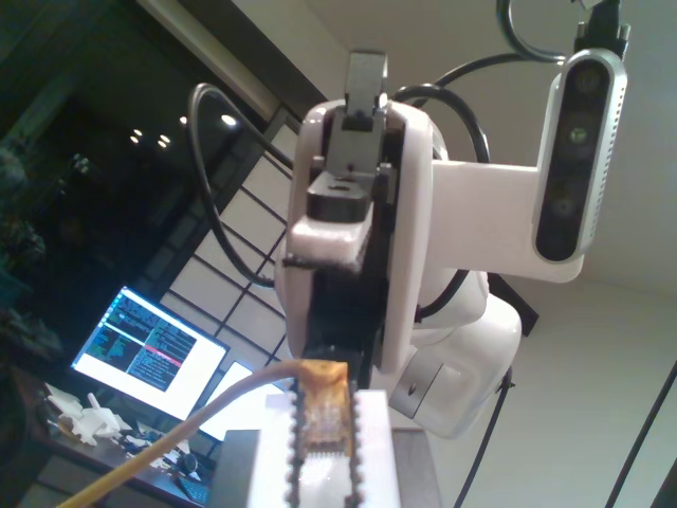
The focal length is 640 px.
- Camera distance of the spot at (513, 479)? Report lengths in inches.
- I'd say 144 inches.
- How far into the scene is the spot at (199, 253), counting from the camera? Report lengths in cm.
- It's 342 centimeters away.
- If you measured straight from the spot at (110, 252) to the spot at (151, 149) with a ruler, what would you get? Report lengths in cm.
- Around 58 centimeters.
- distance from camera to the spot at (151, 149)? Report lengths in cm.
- Roughly 344 centimeters from the viewpoint.
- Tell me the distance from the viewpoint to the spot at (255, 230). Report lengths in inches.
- Looks like 148 inches.
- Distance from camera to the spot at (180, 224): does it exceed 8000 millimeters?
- no
